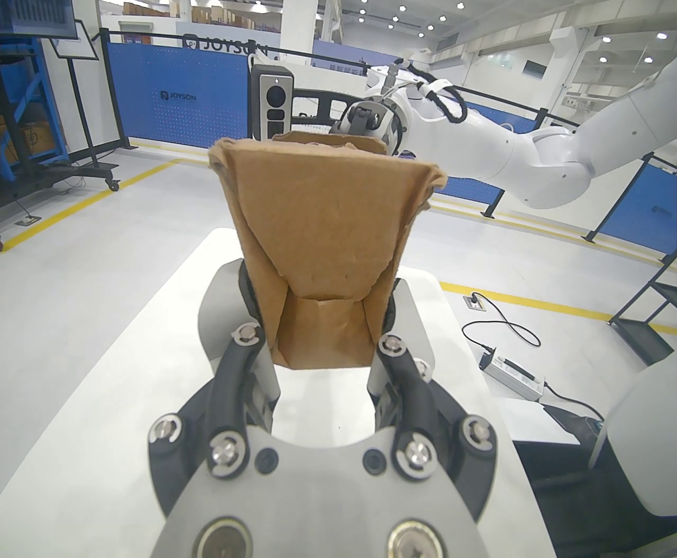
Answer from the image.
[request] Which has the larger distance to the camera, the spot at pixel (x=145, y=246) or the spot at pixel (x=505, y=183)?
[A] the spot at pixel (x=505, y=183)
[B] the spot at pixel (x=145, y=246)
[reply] B
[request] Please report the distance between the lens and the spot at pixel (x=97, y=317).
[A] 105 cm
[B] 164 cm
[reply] A
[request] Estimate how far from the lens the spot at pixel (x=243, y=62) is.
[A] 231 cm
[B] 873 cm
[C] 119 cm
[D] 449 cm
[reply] A
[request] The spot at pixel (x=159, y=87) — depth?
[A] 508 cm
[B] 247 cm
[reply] B
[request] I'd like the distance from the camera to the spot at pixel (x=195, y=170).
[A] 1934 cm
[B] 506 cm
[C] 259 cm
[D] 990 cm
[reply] C
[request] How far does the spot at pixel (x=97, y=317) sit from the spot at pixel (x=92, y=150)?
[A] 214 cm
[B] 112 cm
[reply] A
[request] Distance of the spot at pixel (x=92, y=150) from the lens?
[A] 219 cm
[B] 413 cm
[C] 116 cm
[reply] A
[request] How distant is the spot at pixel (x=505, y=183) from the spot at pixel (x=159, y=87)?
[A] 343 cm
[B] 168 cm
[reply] A
